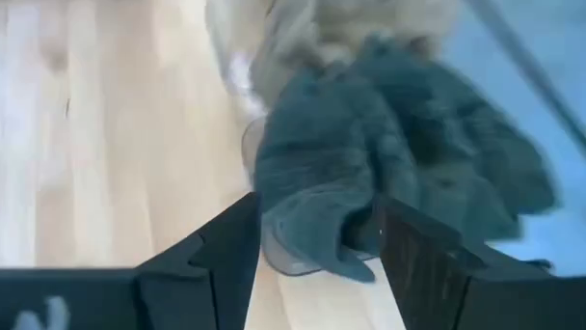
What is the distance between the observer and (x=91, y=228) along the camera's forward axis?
1.309 feet

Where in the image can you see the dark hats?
[365, 155]

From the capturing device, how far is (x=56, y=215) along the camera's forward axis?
0.403m

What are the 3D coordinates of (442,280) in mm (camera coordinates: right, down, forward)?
(33, 25, 69)

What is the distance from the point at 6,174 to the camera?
1.384 ft

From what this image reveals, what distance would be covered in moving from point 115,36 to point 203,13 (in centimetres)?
15.3

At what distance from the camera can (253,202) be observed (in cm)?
9.8

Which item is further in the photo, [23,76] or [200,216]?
[23,76]

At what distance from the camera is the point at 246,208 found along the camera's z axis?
0.301 feet

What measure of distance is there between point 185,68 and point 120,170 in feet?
0.618

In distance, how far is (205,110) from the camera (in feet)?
1.538

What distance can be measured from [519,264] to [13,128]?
601mm

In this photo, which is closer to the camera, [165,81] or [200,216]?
[200,216]

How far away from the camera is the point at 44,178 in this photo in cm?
42.1

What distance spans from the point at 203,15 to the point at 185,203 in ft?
1.091

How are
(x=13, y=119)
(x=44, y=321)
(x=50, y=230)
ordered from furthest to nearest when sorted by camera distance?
(x=13, y=119) → (x=50, y=230) → (x=44, y=321)

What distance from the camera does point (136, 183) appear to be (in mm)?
423

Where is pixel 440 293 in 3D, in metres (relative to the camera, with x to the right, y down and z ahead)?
(0.033, 0.029, 0.070)
